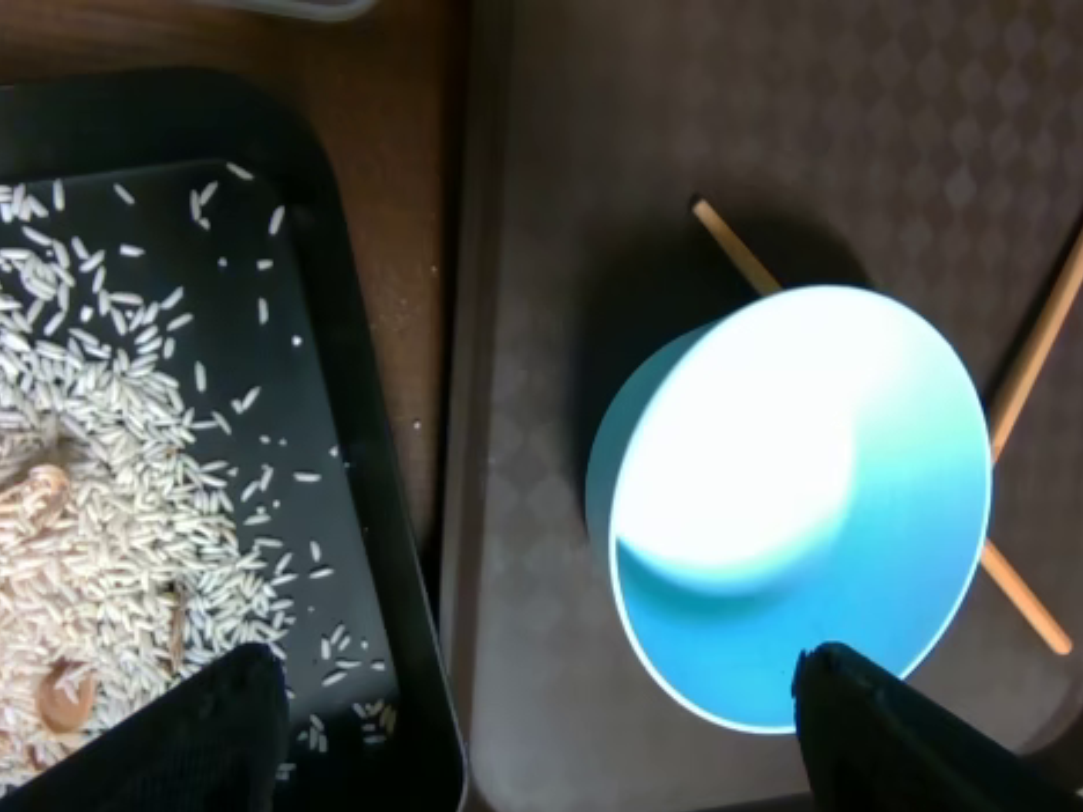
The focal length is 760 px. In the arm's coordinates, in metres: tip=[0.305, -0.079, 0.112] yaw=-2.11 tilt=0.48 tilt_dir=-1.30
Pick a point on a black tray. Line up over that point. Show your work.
Black tray: pixel (140, 128)
Spot straight below the gripper: (406, 518)
Offset right in the picture ≈ -0.055 m
Offset up in the picture ≈ 0.088 m
Picture right, in the arm's axes = (cos(yaw), sin(yaw)) = (cos(-2.11), sin(-2.11)) = (-0.513, -0.858)
Picture up, in the arm's axes = (-sin(yaw), cos(yaw)) = (0.858, -0.513)
Move = offset right × picture right + offset up × picture up = -0.055 × (-0.513, -0.858) + 0.088 × (0.858, -0.513) = (0.104, 0.002) m
New position = tip + move = (0.305, -0.079) + (0.104, 0.002) = (0.409, -0.077) m
Length of the move = √(0.104² + 0.002²) = 0.104 m
Lined up before the move (within 0.02 m)? 0.104 ≥ 0.02, so no
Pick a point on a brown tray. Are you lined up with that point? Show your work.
Brown tray: pixel (894, 130)
Spot straight below the gripper: (406, 518)
Offset right in the picture ≈ 0.165 m
Offset up in the picture ≈ 0.110 m
Picture right, in the arm's axes = (cos(yaw), sin(yaw)) = (cos(-2.11), sin(-2.11)) = (-0.513, -0.858)
Picture up, in the arm's axes = (-sin(yaw), cos(yaw)) = (0.858, -0.513)
Move = offset right × picture right + offset up × picture up = 0.165 × (-0.513, -0.858) + 0.110 × (0.858, -0.513) = (0.010, -0.198) m
New position = tip + move = (0.305, -0.079) + (0.010, -0.198) = (0.315, -0.277) m
Length of the move = √(0.010² + (-0.198)²) = 0.198 m
Lined up (within 0.02 m)? 0.198 ≥ 0.02, so no
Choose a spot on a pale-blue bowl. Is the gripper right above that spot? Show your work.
Pale-blue bowl: pixel (787, 500)
Spot straight below the gripper: (406, 518)
Offset right in the picture ≈ 0.125 m
Offset up in the picture ≈ -0.009 m (measured in the arm's xy plane; from this camera angle, the point appears above the landing spot)
Picture right, in the arm's axes = (cos(yaw), sin(yaw)) = (cos(-2.11), sin(-2.11)) = (-0.513, -0.858)
Picture up, in the arm's axes = (-sin(yaw), cos(yaw)) = (0.858, -0.513)
Move = offset right × picture right + offset up × picture up = 0.125 × (-0.513, -0.858) + (-0.009) × (0.858, -0.513) = (-0.072, -0.103) m
New position = tip + move = (0.305, -0.079) + (-0.072, -0.103) = (0.233, -0.182) m
Length of the move = √((-0.072)² + (-0.103)²) = 0.126 m
Lined up (within 0.02 m)? 0.126 ≥ 0.02, so no
